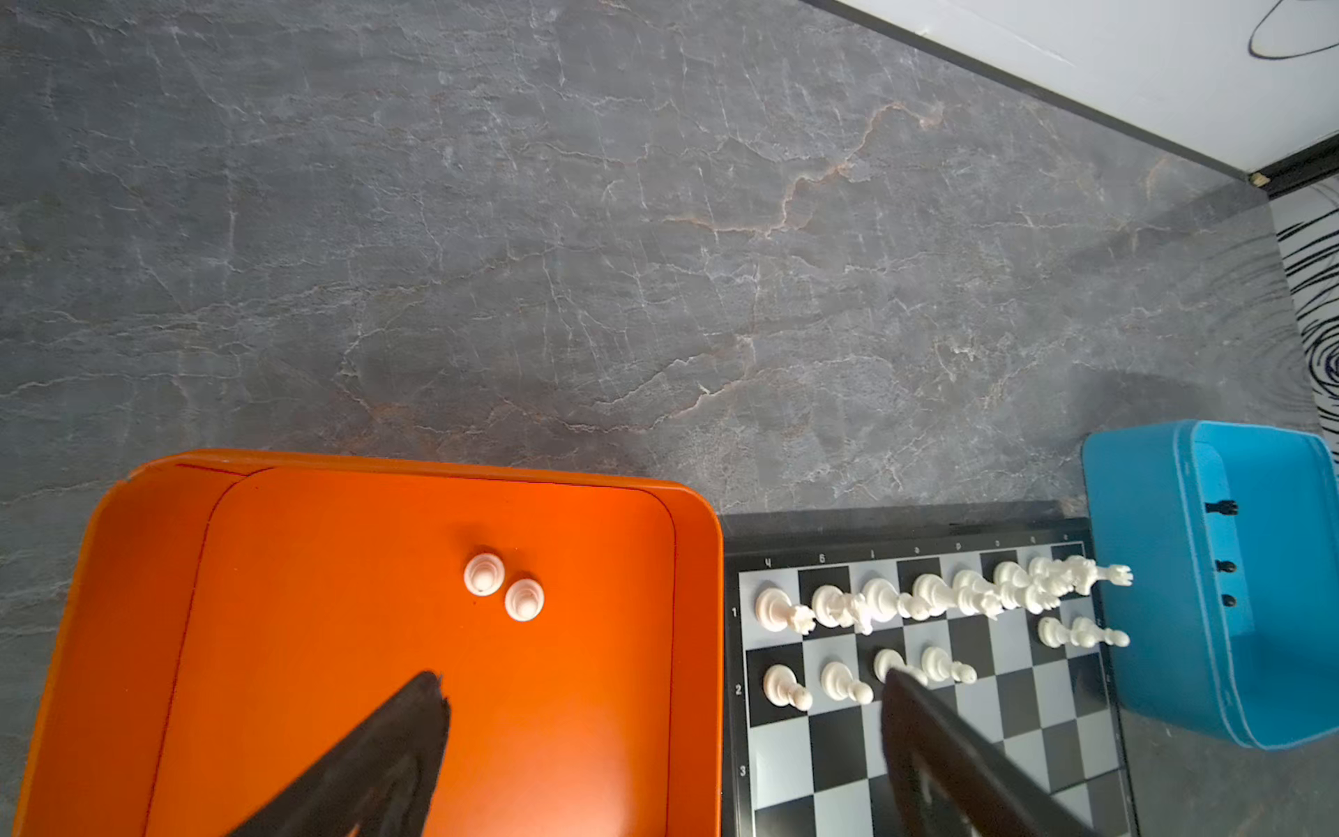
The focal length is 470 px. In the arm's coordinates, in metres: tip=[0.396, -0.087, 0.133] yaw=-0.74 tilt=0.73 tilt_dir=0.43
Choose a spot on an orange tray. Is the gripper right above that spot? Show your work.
Orange tray: pixel (326, 724)
Spot straight below the gripper: (569, 604)
Error right in the picture ~ -0.087 m
Error up in the picture ~ -0.035 m
Picture right, in the arm's axes = (cos(yaw), sin(yaw)) = (cos(-0.74), sin(-0.74)) = (0.738, -0.674)
Picture up, in the arm's axes = (-sin(yaw), cos(yaw)) = (0.674, 0.738)
Move = error right * picture right + error up * picture up = -0.087 * (0.738, -0.674) + (-0.035) * (0.674, 0.738) = (-0.088, 0.033) m
Target = tip + move = (0.396, -0.087) + (-0.088, 0.033) = (0.308, -0.054) m
Distance to move = sqrt((-0.088)**2 + 0.033**2) = 0.094 m
Lined up (within 0.02 m)? 0.094 >= 0.02, so no
